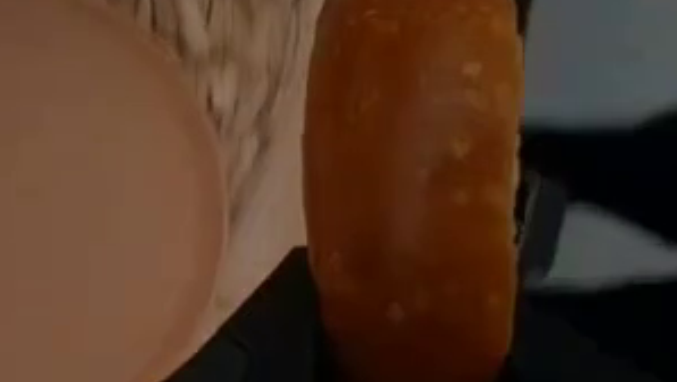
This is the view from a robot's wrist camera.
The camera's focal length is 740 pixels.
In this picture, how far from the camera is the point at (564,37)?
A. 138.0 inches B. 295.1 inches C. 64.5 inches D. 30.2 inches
C

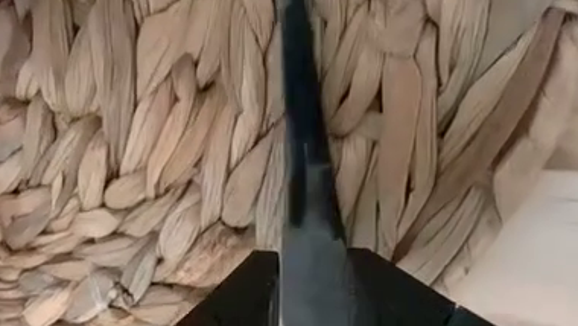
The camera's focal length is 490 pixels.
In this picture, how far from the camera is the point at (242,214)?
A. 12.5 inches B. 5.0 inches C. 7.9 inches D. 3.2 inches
B

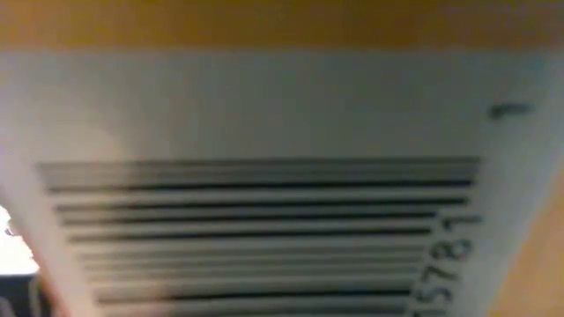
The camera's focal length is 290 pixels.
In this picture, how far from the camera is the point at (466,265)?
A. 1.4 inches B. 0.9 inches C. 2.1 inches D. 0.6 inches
A

